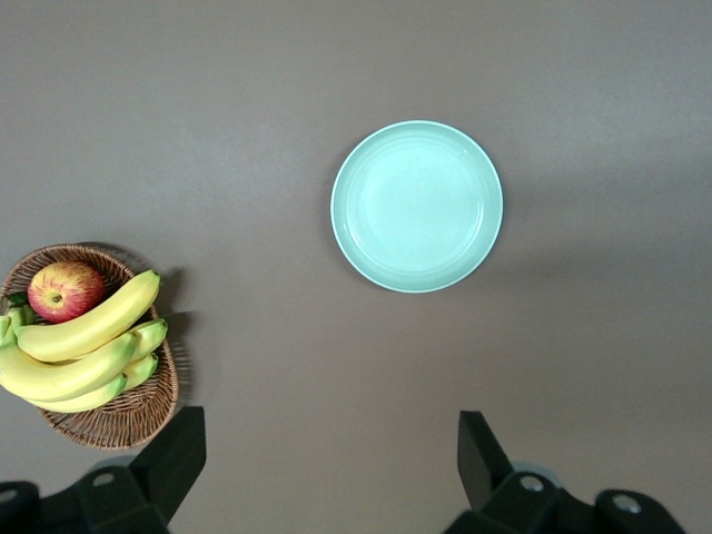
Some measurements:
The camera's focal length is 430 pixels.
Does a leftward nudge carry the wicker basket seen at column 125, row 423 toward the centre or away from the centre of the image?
away from the centre
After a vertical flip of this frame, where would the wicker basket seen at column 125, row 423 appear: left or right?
left
